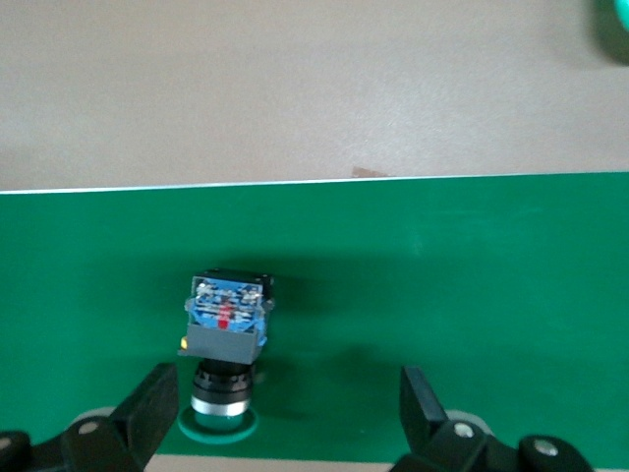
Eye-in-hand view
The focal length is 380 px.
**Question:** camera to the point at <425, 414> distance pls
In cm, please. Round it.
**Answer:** That's 11 centimeters.

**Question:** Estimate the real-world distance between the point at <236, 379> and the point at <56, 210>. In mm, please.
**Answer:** About 133 millimeters, straight-line.

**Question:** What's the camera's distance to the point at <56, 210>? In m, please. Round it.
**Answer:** Roughly 0.20 meters.

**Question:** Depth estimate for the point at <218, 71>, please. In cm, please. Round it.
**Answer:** 26 centimeters or so.

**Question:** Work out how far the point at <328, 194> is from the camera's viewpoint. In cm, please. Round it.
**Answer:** Its depth is about 19 centimeters.

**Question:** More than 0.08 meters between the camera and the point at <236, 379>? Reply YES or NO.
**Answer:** YES

